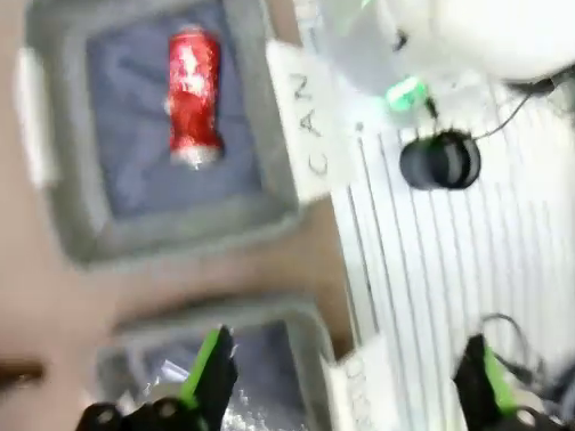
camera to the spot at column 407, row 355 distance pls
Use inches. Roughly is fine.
24 inches
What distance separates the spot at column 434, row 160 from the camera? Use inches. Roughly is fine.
20 inches
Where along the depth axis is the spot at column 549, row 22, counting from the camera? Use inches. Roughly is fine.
8 inches
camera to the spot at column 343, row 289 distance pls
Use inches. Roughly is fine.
18 inches
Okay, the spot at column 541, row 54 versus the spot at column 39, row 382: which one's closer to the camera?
the spot at column 541, row 54
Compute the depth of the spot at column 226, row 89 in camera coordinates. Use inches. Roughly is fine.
16 inches
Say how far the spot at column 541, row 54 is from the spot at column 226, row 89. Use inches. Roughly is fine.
12 inches
